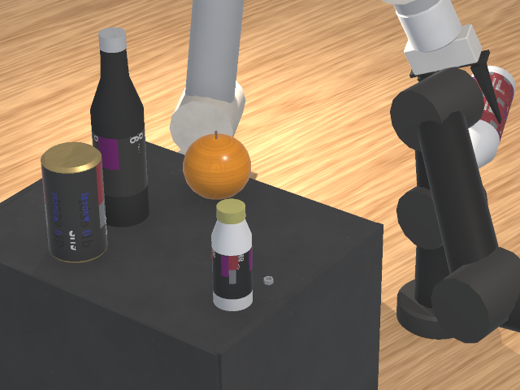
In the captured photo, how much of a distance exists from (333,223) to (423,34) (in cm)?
43.5

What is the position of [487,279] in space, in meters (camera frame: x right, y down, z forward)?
(0.248, 0.093, 1.730)

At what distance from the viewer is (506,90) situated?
230.8 centimetres

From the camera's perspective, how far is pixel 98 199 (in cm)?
173.1

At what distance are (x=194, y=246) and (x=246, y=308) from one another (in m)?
0.14

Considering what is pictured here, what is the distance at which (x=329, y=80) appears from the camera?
8.842 feet

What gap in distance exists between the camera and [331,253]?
5.812 ft

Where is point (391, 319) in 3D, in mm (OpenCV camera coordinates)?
(172, 164, 2081)

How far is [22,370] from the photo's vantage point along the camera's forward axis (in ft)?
5.98

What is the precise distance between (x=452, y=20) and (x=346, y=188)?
34.3 centimetres

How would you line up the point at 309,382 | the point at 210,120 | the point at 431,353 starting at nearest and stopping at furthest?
the point at 309,382 < the point at 431,353 < the point at 210,120

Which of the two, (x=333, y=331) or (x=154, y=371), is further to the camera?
(x=333, y=331)

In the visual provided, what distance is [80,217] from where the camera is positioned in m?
1.72

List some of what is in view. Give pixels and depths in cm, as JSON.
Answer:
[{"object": "bottle", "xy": [119, 134], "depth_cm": 176.3}]

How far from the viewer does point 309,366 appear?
1.77 meters

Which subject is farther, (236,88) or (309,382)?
(236,88)

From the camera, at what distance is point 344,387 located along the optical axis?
6.113ft

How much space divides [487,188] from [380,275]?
22.22 inches
